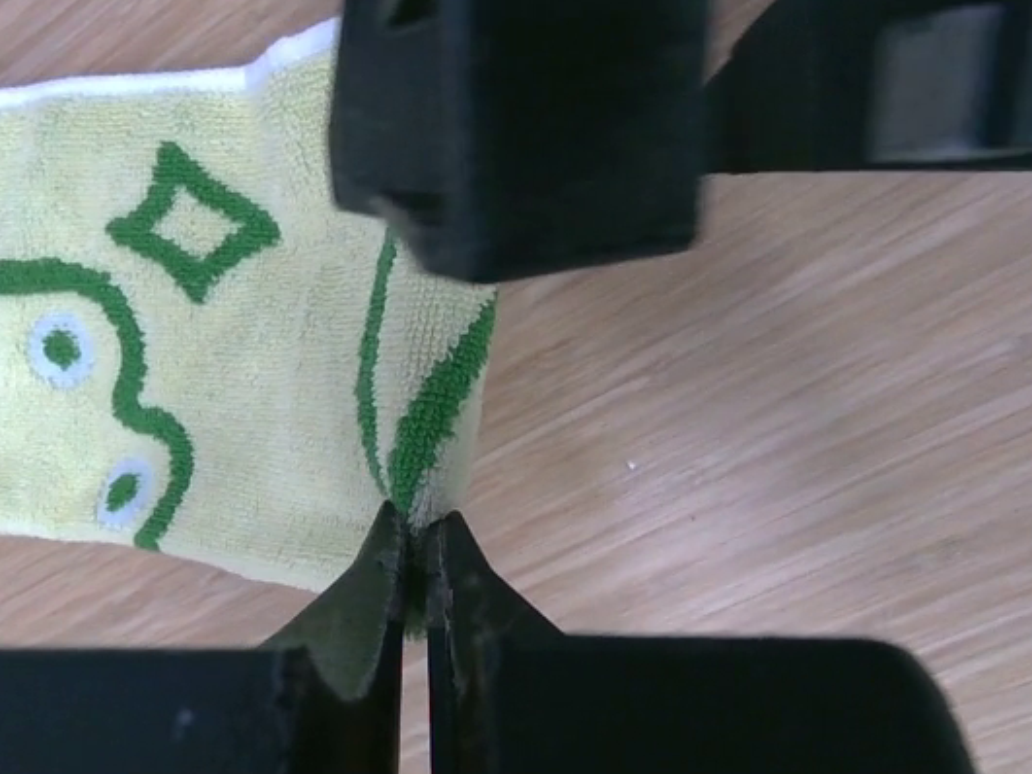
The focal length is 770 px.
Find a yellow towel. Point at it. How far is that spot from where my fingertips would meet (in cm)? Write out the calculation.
Where the fingertips would meet: pixel (423, 527), depth ≈ 14.9 cm
Yellow towel: pixel (109, 321), depth ≈ 20.4 cm
Forward = object depth − fingertip depth = 20.4 − 14.9 = 5.5 cm
Right of the fingertips ≈ -8.6 cm
Down from the fingertips ≈ -4.8 cm
Distance = √(forward² + right² + down²) = √(5.5² + (-8.6)² + (-4.8)²) = 11.3 cm
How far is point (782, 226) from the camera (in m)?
0.18
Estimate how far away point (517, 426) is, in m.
0.20
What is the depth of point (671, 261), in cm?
18.8
